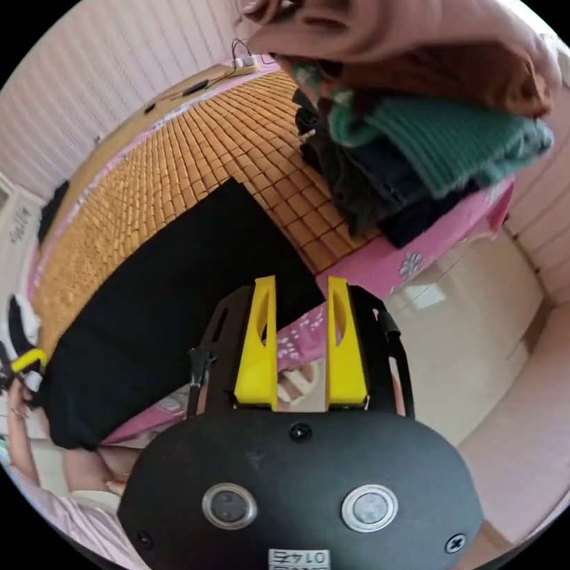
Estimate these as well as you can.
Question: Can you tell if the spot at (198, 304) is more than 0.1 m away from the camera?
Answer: yes

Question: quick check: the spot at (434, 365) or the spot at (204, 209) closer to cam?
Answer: the spot at (204, 209)

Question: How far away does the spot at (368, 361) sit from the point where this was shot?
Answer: around 0.067 m

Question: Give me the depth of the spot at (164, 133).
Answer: around 0.396 m

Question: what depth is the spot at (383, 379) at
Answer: around 0.060 m

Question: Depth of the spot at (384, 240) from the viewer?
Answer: around 0.171 m

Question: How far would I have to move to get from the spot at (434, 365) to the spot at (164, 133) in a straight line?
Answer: around 1.037 m

